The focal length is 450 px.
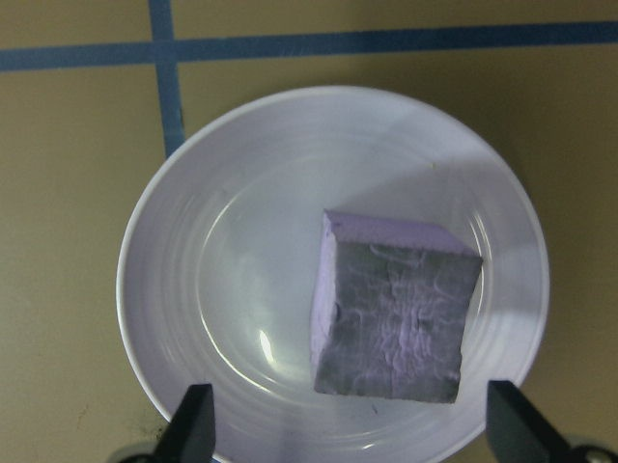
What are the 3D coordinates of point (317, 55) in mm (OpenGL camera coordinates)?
(1, 81, -207)

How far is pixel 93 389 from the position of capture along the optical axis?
245 millimetres

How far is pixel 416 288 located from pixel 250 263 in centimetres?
9.1

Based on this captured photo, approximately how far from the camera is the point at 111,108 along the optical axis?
0.211 m

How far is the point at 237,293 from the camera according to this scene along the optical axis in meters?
0.229

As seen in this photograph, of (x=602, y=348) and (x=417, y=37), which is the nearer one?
(x=417, y=37)

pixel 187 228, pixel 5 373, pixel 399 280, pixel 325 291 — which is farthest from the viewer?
pixel 5 373

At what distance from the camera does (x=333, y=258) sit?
167 mm

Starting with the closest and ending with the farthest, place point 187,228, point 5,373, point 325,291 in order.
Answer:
1. point 325,291
2. point 187,228
3. point 5,373

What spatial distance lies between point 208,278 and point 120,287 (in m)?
0.041

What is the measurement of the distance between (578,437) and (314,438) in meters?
0.154

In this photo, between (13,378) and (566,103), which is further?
(13,378)

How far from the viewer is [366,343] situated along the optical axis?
6.74 inches

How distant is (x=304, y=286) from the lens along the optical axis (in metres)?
0.230

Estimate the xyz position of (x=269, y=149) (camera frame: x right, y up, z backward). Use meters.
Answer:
(-0.021, 0.037, -0.207)

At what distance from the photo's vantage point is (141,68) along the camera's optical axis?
0.207 metres

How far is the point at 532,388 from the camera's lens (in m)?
0.249

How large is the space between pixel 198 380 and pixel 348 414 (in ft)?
0.272

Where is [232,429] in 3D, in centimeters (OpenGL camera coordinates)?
(-4.3, -10.5, -23.4)

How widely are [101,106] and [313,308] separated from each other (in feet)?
0.461

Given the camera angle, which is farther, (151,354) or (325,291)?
(151,354)

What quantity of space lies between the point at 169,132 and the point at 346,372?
0.137 m

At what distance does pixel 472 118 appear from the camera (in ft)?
0.706
